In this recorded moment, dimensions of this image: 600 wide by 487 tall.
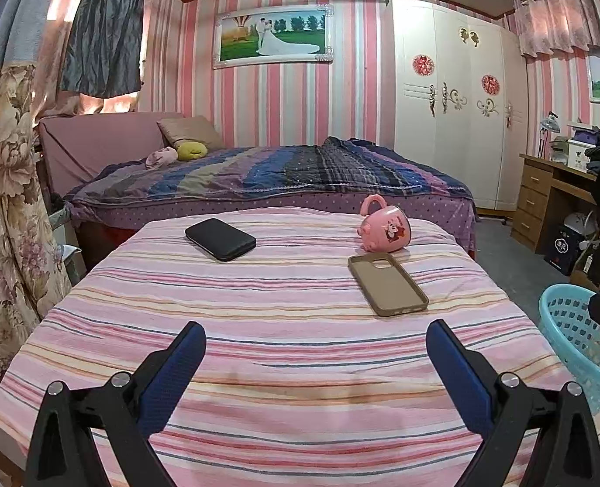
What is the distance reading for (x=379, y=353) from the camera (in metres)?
0.253

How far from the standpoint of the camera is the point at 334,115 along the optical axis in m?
2.674

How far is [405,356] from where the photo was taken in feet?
0.800

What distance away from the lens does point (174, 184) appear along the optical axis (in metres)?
1.113

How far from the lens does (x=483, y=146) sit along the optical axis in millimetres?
2064

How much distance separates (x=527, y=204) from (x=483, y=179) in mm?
674

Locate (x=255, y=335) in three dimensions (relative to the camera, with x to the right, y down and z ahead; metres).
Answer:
(-0.049, 0.101, 0.281)

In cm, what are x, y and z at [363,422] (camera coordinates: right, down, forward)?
(5.0, 14.5, 17.9)

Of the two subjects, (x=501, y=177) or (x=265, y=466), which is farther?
(x=501, y=177)

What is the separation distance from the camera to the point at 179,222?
597 mm

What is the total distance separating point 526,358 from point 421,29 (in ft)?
8.891

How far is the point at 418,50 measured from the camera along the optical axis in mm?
1792

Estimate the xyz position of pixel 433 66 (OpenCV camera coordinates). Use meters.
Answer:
(1.182, -1.618, 1.834)

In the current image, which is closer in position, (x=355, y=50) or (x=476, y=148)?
(x=476, y=148)

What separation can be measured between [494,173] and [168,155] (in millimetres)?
2932

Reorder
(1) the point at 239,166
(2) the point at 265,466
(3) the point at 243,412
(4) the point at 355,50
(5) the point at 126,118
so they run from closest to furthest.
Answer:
(2) the point at 265,466
(3) the point at 243,412
(1) the point at 239,166
(5) the point at 126,118
(4) the point at 355,50

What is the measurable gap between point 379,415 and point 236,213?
51.4cm

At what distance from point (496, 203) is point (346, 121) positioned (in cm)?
184.8

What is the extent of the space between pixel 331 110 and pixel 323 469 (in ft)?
9.814

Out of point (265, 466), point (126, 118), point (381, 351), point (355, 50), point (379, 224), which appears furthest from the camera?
point (355, 50)

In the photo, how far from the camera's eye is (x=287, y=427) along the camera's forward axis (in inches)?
7.01

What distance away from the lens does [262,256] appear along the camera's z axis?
45.4 centimetres

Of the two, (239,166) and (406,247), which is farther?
(239,166)
